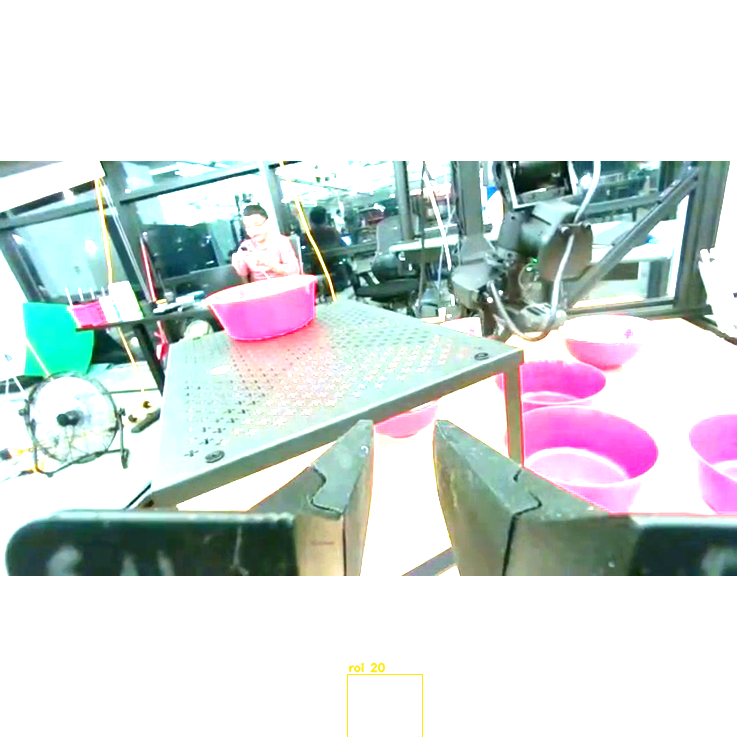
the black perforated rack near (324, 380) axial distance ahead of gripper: 148 millimetres
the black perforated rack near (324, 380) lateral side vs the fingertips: left
